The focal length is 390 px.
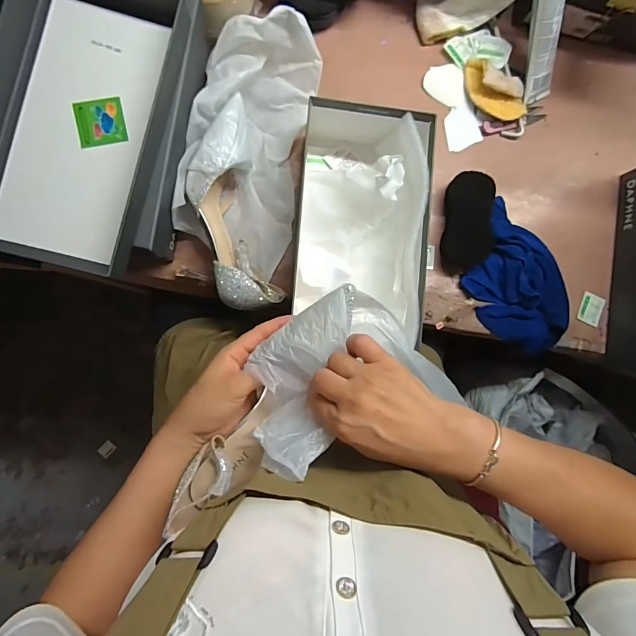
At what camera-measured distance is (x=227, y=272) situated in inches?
18.74

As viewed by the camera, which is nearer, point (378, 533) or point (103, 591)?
point (378, 533)

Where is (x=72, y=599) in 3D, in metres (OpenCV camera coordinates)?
(-0.190, 0.218, 0.302)

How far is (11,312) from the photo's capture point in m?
1.150

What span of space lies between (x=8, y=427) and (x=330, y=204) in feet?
3.922

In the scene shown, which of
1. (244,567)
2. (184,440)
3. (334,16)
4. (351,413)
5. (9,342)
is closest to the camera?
(244,567)

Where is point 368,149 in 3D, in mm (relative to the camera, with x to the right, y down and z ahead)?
(69, -234, 541)

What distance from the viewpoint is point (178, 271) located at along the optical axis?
51.9 centimetres

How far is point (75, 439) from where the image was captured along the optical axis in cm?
118.4

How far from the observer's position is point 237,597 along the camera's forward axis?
21.5cm

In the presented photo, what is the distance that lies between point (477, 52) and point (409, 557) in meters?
0.649

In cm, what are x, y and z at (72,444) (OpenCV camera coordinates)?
(-74.2, 38.2, 117.9)

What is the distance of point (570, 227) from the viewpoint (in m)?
0.581

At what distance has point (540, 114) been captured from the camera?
1.880 ft

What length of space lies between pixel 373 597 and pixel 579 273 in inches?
21.80

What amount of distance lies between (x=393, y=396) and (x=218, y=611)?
177 mm

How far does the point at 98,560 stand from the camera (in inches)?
12.64

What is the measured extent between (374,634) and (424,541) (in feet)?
0.232

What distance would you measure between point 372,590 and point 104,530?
0.243 metres

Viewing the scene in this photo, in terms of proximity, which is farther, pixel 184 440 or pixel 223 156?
pixel 223 156

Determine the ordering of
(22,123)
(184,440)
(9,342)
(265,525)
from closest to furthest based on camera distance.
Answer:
(265,525), (184,440), (22,123), (9,342)

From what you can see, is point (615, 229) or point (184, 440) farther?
point (615, 229)

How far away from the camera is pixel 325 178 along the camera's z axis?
1.628 feet
